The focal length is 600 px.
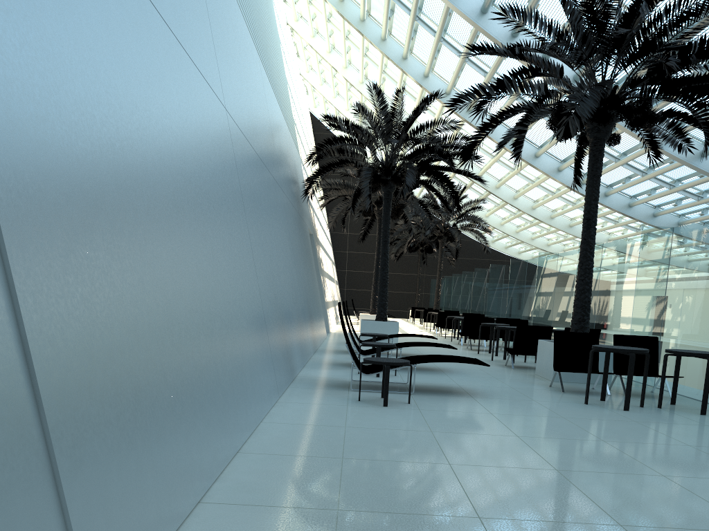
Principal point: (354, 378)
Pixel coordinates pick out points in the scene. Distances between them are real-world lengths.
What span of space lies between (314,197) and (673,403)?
20038 mm

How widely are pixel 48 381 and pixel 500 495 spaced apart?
2829 mm

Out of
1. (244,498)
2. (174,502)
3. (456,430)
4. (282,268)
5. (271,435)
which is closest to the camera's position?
(174,502)

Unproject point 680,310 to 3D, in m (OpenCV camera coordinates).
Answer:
(5.13, -1.05, 9.49)

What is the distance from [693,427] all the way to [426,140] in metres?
10.2

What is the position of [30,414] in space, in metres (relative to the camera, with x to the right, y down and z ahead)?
(-1.06, 0.12, 1.97)

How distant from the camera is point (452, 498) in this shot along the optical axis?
3.81 m

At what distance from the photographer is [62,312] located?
2251 mm

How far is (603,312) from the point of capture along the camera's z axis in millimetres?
12455

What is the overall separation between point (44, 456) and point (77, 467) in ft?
0.58

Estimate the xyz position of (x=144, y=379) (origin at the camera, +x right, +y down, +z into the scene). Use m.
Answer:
(-1.03, 0.01, 2.95)

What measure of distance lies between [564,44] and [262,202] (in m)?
4.95

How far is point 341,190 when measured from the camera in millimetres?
21080

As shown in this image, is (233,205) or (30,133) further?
(233,205)

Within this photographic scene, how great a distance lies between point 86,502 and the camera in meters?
2.19

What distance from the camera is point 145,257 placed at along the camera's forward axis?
3.25 metres

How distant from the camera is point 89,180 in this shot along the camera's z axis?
8.83ft

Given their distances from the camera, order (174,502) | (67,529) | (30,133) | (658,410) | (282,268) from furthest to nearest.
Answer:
1. (282,268)
2. (658,410)
3. (174,502)
4. (30,133)
5. (67,529)

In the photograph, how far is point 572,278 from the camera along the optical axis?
14382 millimetres

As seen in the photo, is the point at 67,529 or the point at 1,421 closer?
the point at 1,421

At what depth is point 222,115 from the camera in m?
6.39

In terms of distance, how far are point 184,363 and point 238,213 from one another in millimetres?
3186

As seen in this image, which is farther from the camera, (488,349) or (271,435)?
(488,349)
